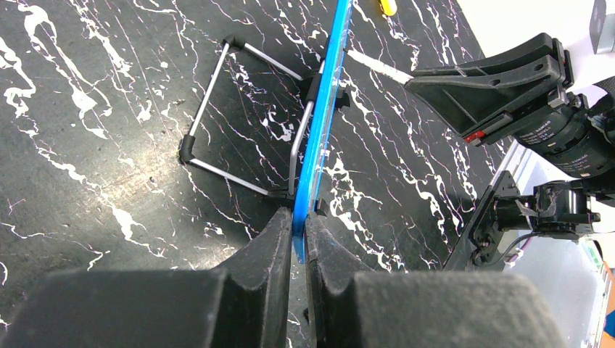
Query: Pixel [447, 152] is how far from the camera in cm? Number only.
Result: 53.9
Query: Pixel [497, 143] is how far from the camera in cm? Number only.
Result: 63.8
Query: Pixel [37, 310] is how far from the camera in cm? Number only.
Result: 3.1
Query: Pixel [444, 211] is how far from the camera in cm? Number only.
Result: 51.1
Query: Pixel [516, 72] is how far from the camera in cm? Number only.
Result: 27.2
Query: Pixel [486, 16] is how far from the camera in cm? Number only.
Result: 64.8
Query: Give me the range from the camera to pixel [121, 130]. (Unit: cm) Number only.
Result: 27.8
